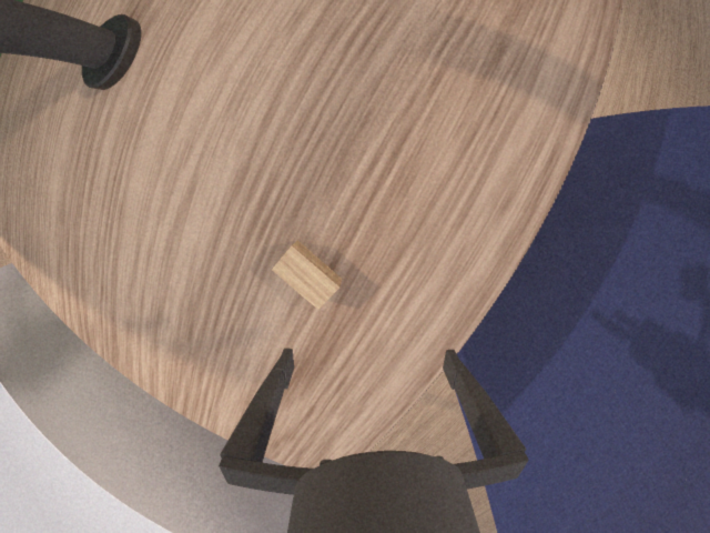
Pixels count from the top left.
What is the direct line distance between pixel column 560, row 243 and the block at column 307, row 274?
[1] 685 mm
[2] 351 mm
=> [1]
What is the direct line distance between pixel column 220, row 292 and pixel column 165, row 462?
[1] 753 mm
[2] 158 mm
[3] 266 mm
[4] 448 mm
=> [4]
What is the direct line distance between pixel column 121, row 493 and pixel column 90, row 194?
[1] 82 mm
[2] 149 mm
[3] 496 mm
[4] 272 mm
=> [3]
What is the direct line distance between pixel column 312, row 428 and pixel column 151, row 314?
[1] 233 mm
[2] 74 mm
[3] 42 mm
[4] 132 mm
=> [1]
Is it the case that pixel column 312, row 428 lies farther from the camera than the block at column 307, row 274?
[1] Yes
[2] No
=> [1]
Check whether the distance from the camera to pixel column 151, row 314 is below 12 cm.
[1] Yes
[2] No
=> [2]
